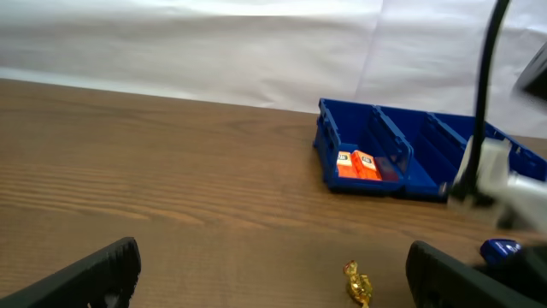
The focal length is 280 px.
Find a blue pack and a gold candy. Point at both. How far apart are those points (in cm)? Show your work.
Blue pack: pixel (501, 249), depth ≈ 30.5 cm
Gold candy: pixel (357, 282), depth ≈ 26.7 cm
Offset in the image plane ≈ 17.3 cm
Depth offset = 30.5 − 26.7 = 3.8 cm
Straight-line distance = √(offset in the image plane² + depth offset²) = √(17.3² + 3.8²) = 17.7 cm
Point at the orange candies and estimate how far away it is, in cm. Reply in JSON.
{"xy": [359, 164], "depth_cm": 40.9}
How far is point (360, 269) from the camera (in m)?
0.290
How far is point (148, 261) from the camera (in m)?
0.266
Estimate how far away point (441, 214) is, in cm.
38.2
